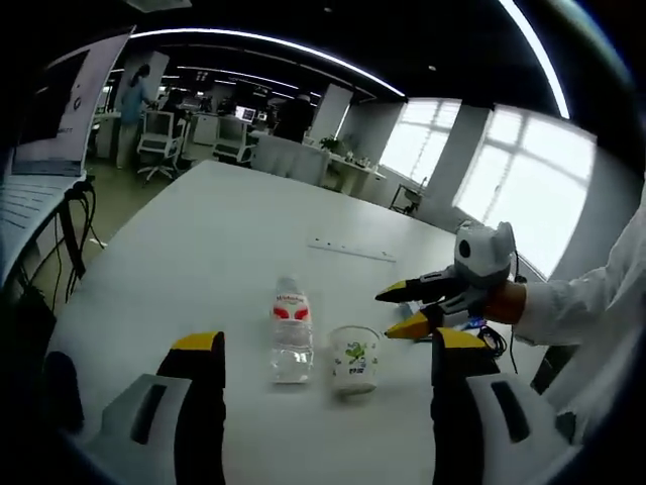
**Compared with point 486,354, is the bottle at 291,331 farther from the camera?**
yes

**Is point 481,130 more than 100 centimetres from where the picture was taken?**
yes

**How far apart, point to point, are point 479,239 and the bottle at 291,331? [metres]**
approx. 0.252 metres

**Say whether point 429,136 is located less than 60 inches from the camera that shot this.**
no

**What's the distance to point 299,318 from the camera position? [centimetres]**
approx. 25.0 centimetres

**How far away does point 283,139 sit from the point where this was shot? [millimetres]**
approx. 1137 millimetres

